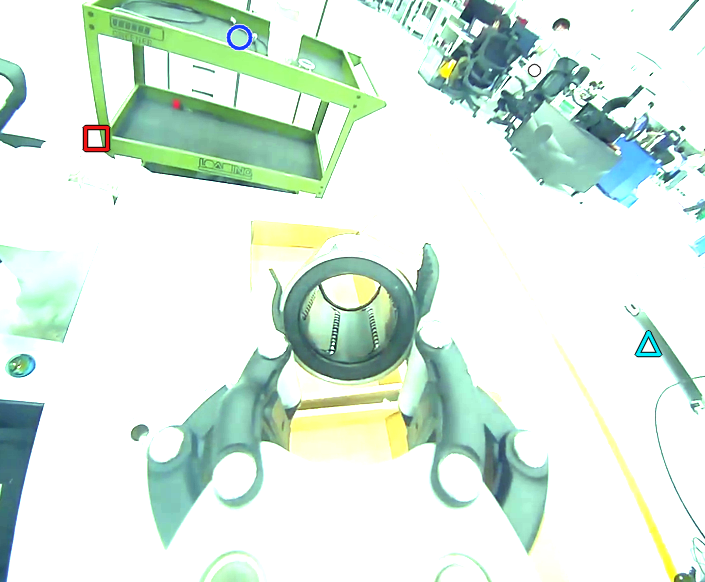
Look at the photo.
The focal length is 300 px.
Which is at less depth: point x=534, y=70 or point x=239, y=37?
point x=239, y=37
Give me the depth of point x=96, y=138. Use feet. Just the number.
4
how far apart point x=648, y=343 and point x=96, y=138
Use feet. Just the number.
13
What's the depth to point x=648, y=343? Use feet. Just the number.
8
